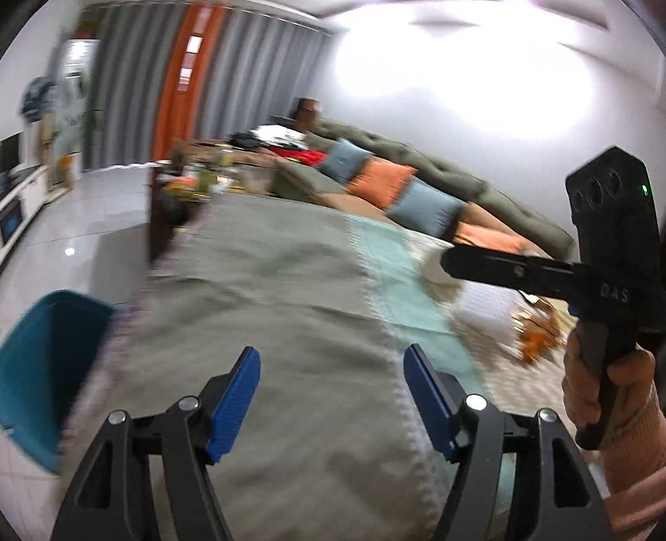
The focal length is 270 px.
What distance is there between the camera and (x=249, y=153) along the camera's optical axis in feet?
6.881

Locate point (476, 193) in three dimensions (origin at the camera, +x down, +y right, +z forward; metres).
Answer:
(-0.514, 0.936, 1.527)

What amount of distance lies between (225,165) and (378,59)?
6.974 feet

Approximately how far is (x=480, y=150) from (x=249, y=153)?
1.874 metres

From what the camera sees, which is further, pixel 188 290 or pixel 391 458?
pixel 188 290

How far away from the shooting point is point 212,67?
7.412 ft

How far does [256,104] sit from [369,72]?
1.483 meters

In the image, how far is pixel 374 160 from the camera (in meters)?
1.976

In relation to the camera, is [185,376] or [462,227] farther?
[462,227]

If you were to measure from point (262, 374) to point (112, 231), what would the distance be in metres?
1.885

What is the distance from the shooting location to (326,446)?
0.129 m

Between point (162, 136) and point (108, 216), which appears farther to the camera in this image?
point (162, 136)

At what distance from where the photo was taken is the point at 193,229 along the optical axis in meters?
0.279

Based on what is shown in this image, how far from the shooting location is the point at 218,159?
4.942 feet

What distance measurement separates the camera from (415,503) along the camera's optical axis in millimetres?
108

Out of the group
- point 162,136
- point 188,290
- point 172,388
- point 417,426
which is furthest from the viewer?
point 162,136

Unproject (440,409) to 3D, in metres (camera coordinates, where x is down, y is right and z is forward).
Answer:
(0.044, 0.034, 0.073)

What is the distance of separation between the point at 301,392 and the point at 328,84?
3.704 m

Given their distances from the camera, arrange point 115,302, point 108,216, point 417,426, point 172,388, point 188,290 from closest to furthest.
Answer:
point 172,388
point 417,426
point 188,290
point 115,302
point 108,216

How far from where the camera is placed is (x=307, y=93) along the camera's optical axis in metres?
3.129

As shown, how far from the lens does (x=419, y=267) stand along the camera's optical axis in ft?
1.203

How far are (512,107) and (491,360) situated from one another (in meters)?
2.033

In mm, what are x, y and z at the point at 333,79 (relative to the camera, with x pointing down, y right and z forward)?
(-2441, 8, 2797)
